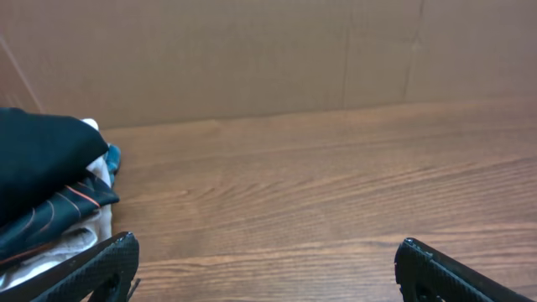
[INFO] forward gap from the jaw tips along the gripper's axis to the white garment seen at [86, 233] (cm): 13.4
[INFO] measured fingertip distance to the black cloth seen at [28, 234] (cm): 24.5
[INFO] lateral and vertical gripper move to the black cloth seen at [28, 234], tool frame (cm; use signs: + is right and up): [-20.3, -9.1]
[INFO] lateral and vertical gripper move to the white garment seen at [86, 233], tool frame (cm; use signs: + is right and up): [-18.1, -11.9]
